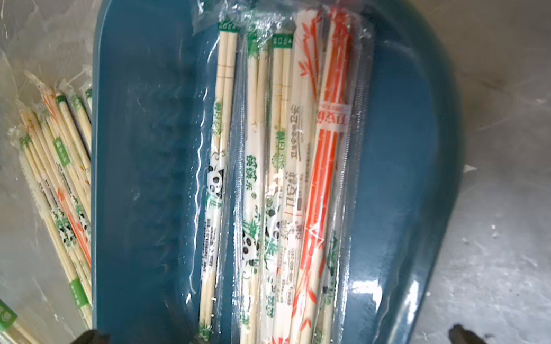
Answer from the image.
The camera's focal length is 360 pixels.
Prompt: Distance from camera to pixel (177,208): does it exceed 50 cm? Answer yes or no.
Response: no

Prompt: By what amount is pixel (118,298) deeper than pixel (494,248)?
Response: 6.9 cm

Prompt: Along the viewing direction, how far away is pixel (137,254)?
Response: 22.6 cm

Prompt: Which is at a greater distance from the camera, pixel (267,154) or pixel (41,12)?
Response: pixel (41,12)

Prompt: Tell me the distance from the viewpoint to pixel (410,289).
Response: 11.0 cm

Prompt: Not the pixel distance, the real one: how far is pixel (137,254) from pixel (494,248)?
Response: 19.2 cm

Prompt: what is distance between pixel (118,298) and pixel (41,12)
Response: 25.9 cm

